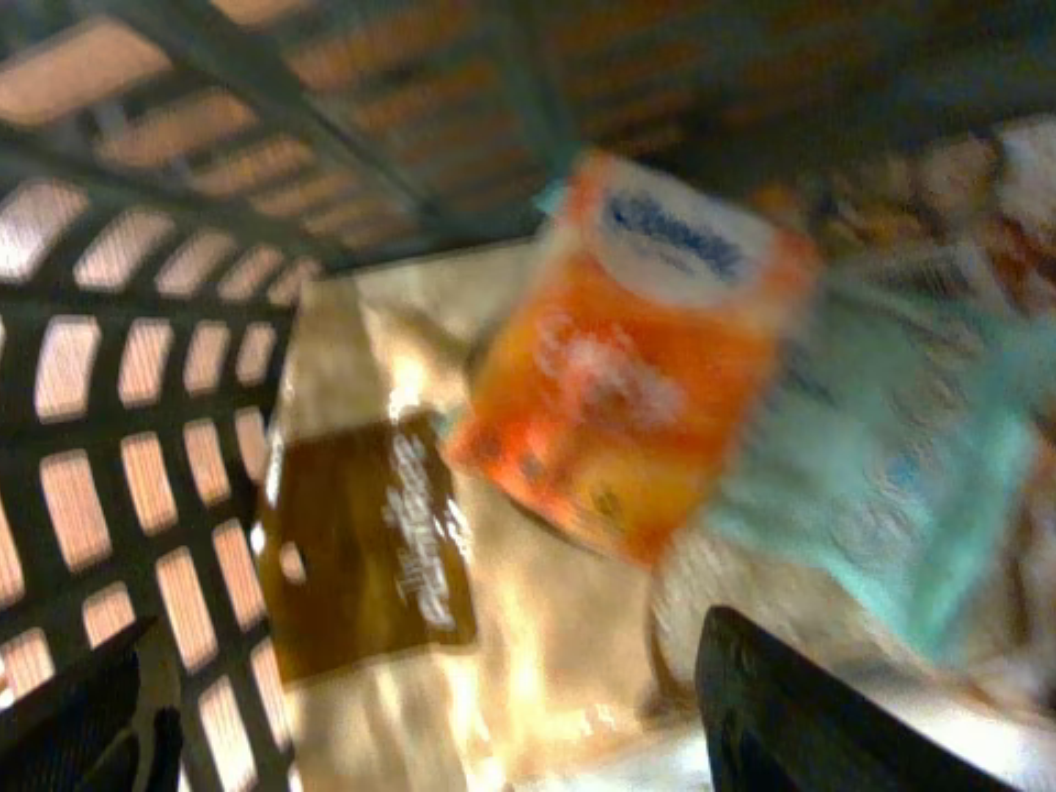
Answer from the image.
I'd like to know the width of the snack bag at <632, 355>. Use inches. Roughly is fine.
2 inches, roughly.
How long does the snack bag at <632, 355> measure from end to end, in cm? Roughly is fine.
I'd say 7 centimeters.
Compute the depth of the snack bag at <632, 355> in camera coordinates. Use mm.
Close to 142 millimeters.
